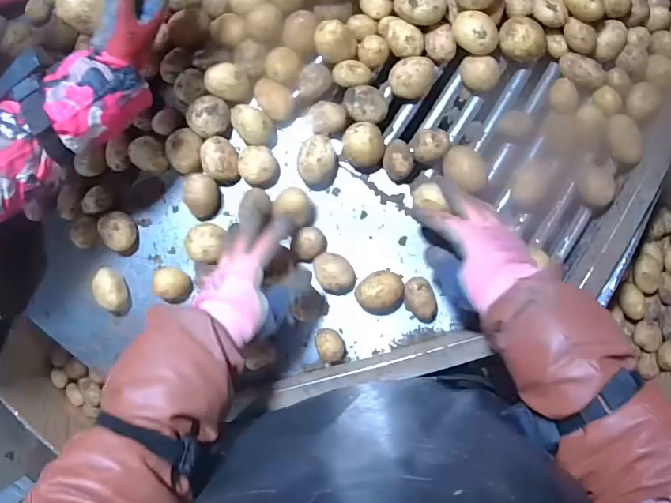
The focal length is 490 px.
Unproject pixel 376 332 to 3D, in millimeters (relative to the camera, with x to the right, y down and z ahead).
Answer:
(50, 97, 576)

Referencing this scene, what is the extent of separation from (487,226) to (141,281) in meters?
0.434

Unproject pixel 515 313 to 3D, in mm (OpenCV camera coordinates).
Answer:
(151, 49, 385)

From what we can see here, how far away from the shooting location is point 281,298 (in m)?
0.467

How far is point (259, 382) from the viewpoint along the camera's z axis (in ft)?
1.925

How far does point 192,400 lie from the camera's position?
37.4 centimetres

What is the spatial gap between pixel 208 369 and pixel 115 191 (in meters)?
0.343

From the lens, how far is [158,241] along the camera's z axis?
0.602 metres

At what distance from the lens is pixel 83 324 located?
61.5 centimetres

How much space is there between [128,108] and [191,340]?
0.230 metres

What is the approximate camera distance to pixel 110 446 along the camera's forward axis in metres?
0.321

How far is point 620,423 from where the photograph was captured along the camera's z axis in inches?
12.33

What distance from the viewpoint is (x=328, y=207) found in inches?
22.98

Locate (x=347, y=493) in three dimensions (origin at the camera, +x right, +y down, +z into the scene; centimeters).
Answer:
(0.8, 11.8, 21.7)

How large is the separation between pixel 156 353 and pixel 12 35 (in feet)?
1.881

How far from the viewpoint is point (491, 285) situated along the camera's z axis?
410 mm

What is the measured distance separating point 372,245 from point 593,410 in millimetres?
319

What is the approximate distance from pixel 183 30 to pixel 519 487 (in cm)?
60.2
